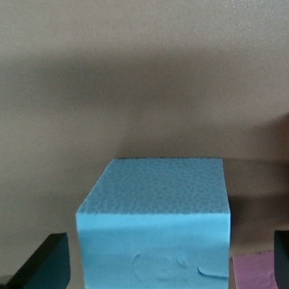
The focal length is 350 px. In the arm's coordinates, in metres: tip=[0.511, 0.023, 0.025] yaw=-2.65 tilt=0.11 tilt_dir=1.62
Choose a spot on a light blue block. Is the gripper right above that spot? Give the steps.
Light blue block: at (153, 244)
Going straight down, the gripper lands at: (171, 237)
Gap right in the picture ≈ -0.003 m
Gap up in the picture ≈ 0.016 m, ignoring height (the point only appears below the landing spot because of the viewpoint)
Picture right, in the arm's axes = (cos(yaw), sin(yaw)) = (cos(-2.65), sin(-2.65)) = (-0.882, -0.472)
Picture up, in the arm's axes = (-sin(yaw), cos(yaw)) = (0.472, -0.882)
Move = gap right × picture right + gap up × picture up = -0.003 × (-0.882, -0.472) + 0.016 × (0.472, -0.882) = (0.010, -0.013) m
New position = tip + move = (0.511, 0.023) + (0.010, -0.013) = (0.521, 0.010) m
Length of the move = √(0.010² + (-0.013)²) = 0.016 m
Lined up (within 0.02 m)? 0.016 < 0.02, so yes
